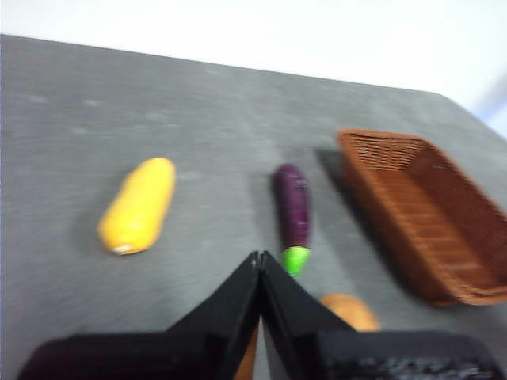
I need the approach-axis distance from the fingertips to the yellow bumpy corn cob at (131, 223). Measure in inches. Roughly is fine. 7 in.
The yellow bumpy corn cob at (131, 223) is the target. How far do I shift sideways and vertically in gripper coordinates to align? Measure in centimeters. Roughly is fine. Left by 11 cm, down by 7 cm.
